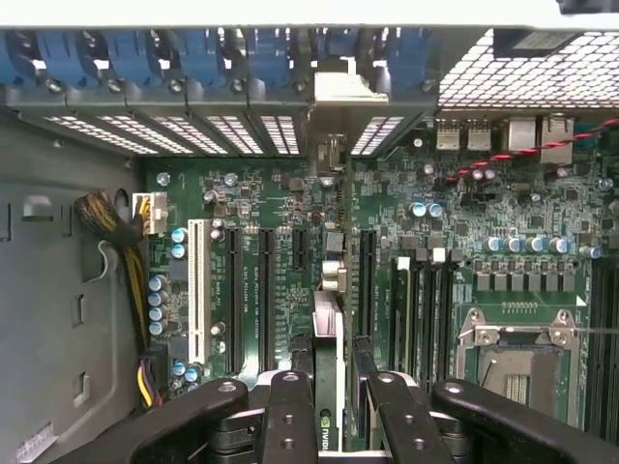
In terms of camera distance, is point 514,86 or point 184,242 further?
point 184,242

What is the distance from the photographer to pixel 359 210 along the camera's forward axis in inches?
9.17

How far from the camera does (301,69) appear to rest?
0.121m

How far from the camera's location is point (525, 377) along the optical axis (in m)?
0.235

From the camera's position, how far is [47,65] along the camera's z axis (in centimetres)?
11.2

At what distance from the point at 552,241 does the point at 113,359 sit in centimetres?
26.5

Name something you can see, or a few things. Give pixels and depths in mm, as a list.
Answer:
- motherboard (280, 193): 233 mm
- silver bracket (338, 85): 123 mm
- gpu (329, 323): 143 mm

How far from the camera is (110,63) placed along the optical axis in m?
0.120

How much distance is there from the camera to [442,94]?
0.172 m

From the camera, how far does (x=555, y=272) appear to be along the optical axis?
23.2 cm

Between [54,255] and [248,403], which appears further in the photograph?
[54,255]

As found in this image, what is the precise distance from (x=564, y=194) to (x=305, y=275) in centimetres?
16.6

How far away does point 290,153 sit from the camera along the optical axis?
21.7 cm

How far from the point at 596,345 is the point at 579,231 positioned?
71mm

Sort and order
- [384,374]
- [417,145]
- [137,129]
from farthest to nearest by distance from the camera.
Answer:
[417,145], [137,129], [384,374]

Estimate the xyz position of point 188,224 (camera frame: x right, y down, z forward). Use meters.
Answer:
(-0.074, -0.007, 0.234)

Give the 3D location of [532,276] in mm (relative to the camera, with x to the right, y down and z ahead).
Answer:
(134, 24, 226)

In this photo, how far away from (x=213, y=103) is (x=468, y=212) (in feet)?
0.557
